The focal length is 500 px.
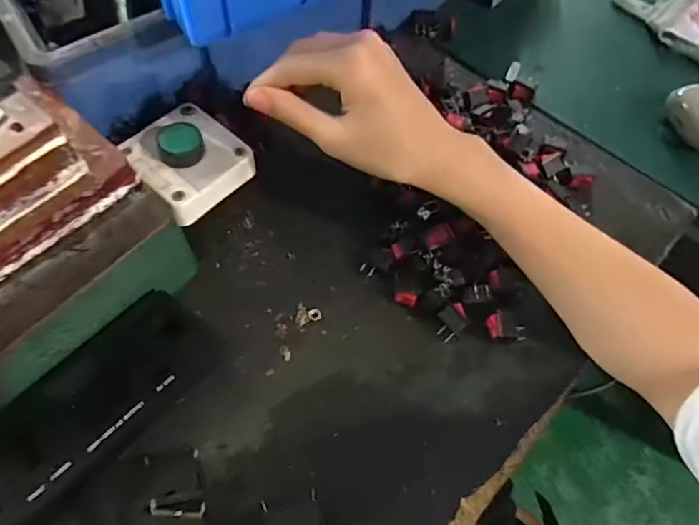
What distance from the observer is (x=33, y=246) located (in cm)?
28.0

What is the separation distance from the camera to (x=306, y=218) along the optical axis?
37.8 centimetres

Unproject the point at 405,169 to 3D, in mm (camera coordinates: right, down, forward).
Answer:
(32, -53, 299)

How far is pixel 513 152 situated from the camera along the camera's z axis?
38.6 centimetres

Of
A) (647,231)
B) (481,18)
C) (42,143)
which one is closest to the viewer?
(42,143)

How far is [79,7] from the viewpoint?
1.229ft

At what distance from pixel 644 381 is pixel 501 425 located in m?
0.098

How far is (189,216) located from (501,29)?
1.117 ft

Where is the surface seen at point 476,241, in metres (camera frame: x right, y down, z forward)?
(0.086, -0.014, 0.347)

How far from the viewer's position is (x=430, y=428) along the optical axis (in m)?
0.312

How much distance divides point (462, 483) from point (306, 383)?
4.44 inches

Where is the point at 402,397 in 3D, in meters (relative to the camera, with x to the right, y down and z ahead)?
(0.034, 0.087, 0.320)

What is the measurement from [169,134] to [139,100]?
72mm

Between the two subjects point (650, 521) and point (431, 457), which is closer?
point (431, 457)

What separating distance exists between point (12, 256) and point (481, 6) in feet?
1.432

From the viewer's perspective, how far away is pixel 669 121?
0.434 m

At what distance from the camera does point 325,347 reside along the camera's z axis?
33.3 cm

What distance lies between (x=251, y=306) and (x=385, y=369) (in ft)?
0.331

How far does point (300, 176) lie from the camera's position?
395mm

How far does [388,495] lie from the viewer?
293mm

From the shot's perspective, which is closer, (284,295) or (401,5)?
(284,295)

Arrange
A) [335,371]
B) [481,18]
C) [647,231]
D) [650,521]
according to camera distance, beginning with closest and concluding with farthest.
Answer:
[335,371] → [647,231] → [481,18] → [650,521]

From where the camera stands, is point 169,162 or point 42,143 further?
point 169,162
